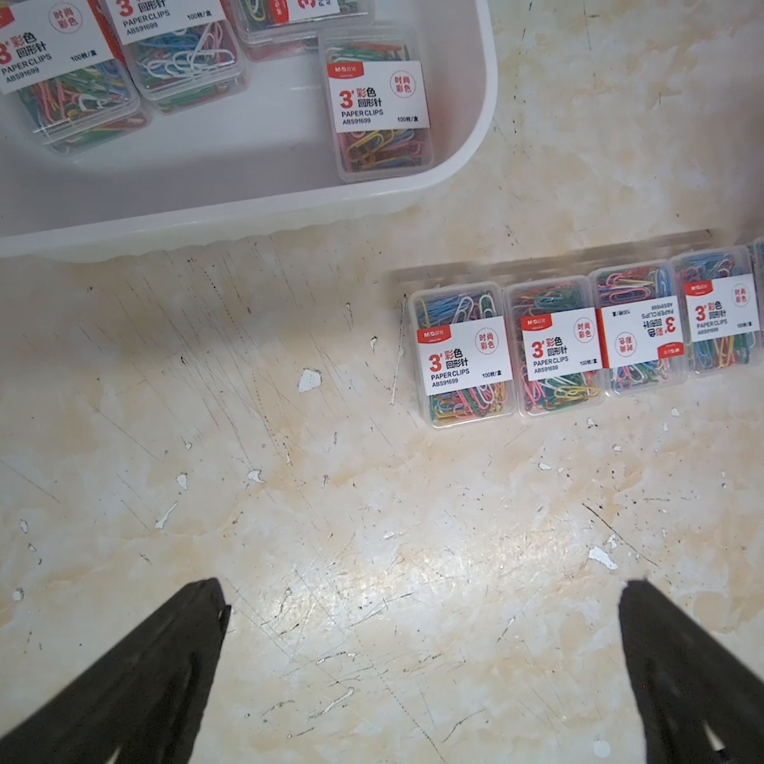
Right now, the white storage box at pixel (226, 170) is 0.218 m from the gripper tips.
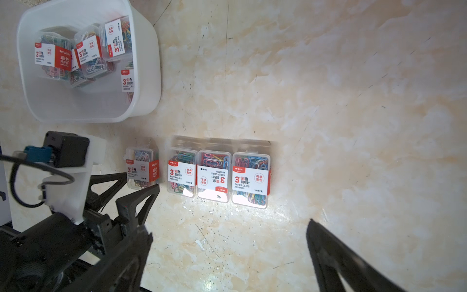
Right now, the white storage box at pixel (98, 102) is 0.356 m from the gripper tips.
